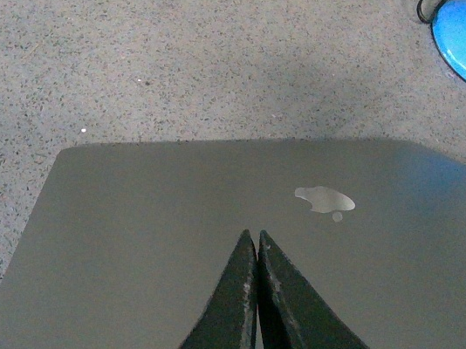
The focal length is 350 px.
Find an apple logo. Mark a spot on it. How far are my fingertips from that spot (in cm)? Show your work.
Where the fingertips would meet: pixel (247, 243), depth ≈ 10.2 cm
Apple logo: pixel (326, 200), depth ≈ 28.5 cm
Ahead = object depth - fingertip depth = 28.5 - 10.2 = 18.3 cm
Right of the fingertips ≈ 8.1 cm
Down from the fingertips ≈ 0.3 cm
Straight-line distance = √(ahead² + right² + down²) = √(18.3² + 8.1² + 0.3²) = 20.0 cm
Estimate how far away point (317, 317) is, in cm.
6.7
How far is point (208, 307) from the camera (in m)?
0.07
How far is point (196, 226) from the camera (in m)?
0.25
